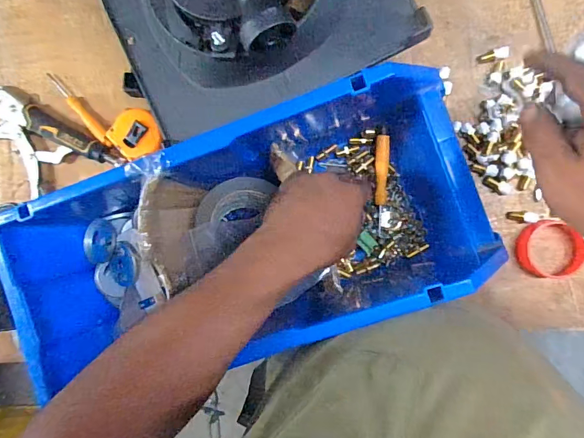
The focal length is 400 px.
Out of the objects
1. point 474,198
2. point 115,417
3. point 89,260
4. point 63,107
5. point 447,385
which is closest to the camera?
point 447,385

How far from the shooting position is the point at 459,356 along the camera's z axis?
0.880 feet

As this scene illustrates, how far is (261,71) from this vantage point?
0.41 metres

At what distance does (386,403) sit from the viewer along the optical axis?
22.6 cm

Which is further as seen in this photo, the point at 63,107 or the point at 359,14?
the point at 63,107

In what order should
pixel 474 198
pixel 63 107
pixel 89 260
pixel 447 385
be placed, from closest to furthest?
pixel 447 385 → pixel 474 198 → pixel 89 260 → pixel 63 107

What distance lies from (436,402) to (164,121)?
374mm

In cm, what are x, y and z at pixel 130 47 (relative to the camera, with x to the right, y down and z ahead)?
(-18.1, -19.1, 44.4)

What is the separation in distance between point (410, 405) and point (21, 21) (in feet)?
2.17

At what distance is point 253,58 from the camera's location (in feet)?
1.31

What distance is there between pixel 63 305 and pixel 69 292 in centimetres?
1.7

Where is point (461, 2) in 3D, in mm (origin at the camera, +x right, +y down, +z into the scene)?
(206, -263, 484)

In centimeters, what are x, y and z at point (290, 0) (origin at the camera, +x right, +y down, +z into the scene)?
(-0.2, -21.2, 38.5)

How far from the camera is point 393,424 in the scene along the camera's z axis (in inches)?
8.34

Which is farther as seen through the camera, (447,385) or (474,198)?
(474,198)

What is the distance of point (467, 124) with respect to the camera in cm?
47.7

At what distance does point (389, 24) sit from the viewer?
1.328ft

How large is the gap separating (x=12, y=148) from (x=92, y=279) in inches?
9.81

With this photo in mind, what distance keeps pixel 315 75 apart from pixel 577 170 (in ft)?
0.83

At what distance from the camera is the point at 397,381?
0.790ft

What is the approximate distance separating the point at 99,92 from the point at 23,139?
0.401 ft

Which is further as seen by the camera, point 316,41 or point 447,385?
point 316,41

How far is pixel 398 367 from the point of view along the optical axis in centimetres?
25.4
